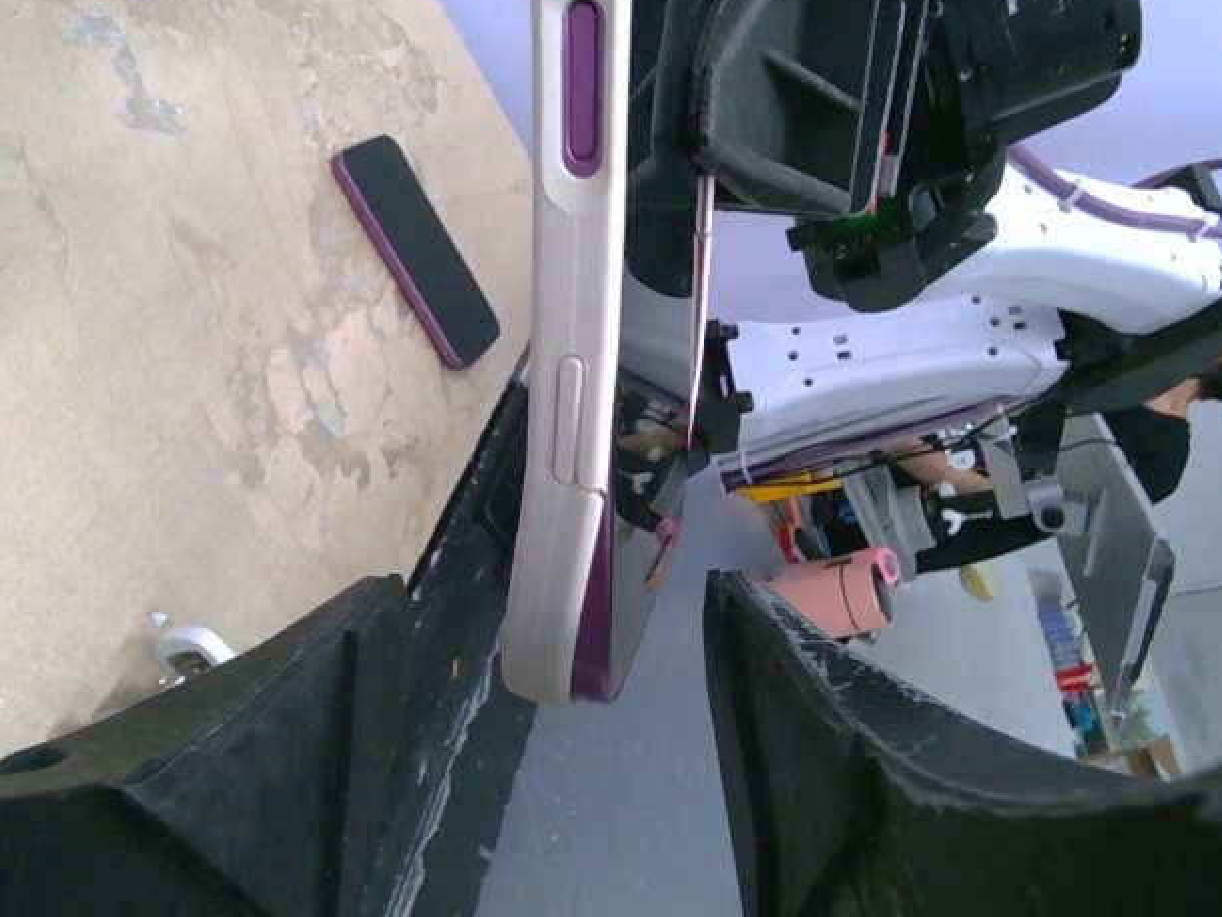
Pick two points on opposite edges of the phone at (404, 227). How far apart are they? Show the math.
True size ≈ 14.6 cm
Endpoints: (358, 145), (479, 358)
Size in pixels = √((479 - 358)² + (358 - 145)²) = 245 px
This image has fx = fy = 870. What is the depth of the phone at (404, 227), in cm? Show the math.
Distance = focal length × true size / size in pixels = 870 × 14.6 / 245 = 51.8 cm
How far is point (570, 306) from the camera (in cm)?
11.0
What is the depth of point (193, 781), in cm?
7.0
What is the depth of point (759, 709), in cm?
8.7
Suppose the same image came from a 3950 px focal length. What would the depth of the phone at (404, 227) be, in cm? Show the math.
Distance = focal length × true size / size in pixels = 3950 × 14.6 / 245 = 235.4 cm
